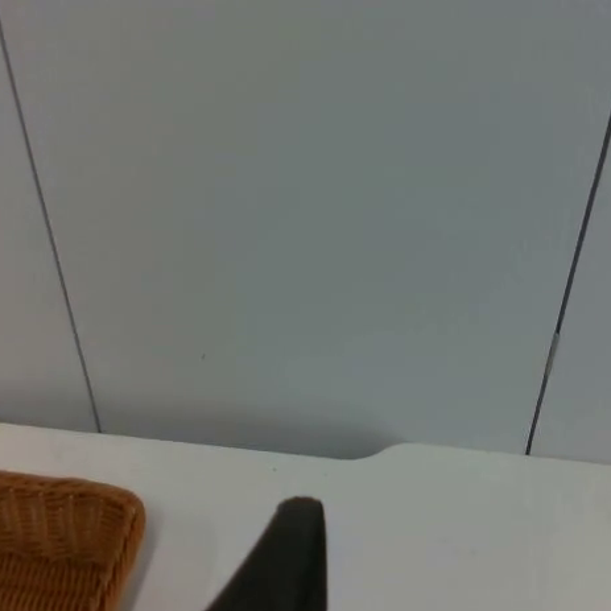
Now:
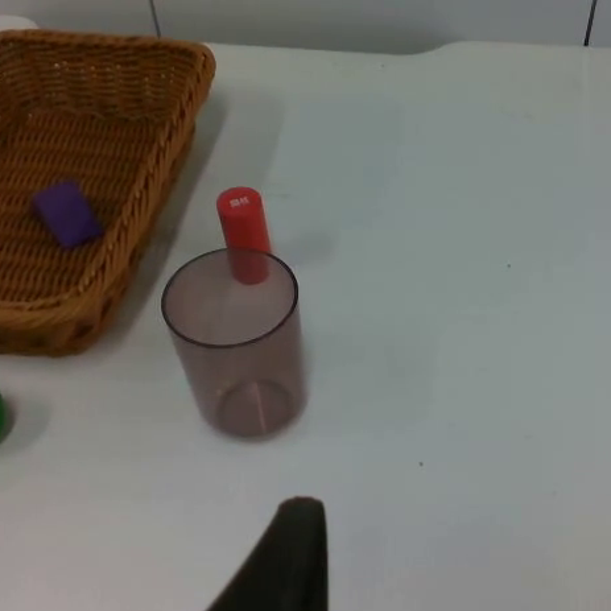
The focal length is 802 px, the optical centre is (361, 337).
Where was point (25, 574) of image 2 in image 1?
out of view
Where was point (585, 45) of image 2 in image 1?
[527, 453]
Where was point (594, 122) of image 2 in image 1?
[539, 561]
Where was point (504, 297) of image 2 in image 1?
out of view
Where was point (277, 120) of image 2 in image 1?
[211, 551]
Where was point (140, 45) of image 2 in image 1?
[68, 492]
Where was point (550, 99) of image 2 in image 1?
[494, 527]
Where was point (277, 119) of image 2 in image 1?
[212, 549]
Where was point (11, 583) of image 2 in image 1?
out of view
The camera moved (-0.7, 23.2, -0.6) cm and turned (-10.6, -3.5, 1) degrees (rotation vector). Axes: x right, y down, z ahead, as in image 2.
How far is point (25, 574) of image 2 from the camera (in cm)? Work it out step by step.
Same point in image 1: out of view, so can't triangulate
Depth by eye ≈ 41.6 cm
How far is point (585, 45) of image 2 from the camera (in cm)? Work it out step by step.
Same point in image 1: (527, 453)
Lens distortion: small
Without the rotation = (527, 453) rotated by (10.6, 3.5, -1) degrees = (578, 301)
Parallax in y = 301 − 45 = 256 px
Pixels from centre = 301 − 337 = -36 px
Depth = (focal length × move down − pixels from centre × move ahead) ÷ parallax = (802 × 23.2 − (-36) × (-0.6)) ÷ 256 = (18606.4 − 21.6) ÷ 256 = 18584.8 ÷ 256 = 72.6 cm
